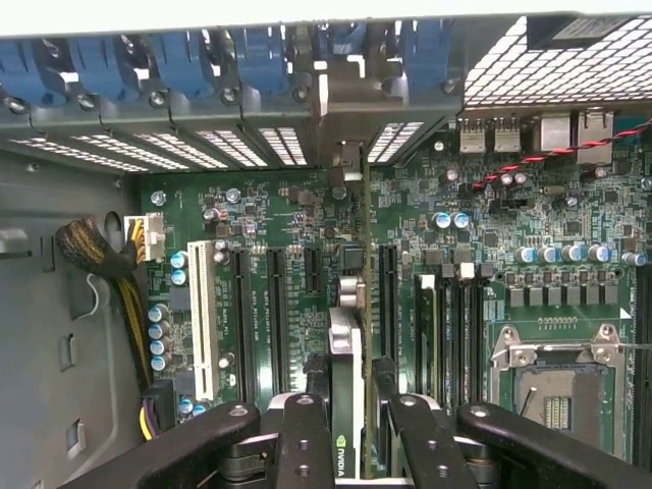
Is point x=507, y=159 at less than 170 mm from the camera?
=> no
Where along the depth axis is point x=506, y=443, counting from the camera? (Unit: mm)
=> 90 mm
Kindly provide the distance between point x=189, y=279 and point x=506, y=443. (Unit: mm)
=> 169 mm
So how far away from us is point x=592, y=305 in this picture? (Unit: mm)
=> 224 mm
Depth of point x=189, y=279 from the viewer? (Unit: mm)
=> 213 mm
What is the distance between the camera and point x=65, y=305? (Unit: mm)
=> 170 mm
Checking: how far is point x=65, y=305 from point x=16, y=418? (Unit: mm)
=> 46 mm
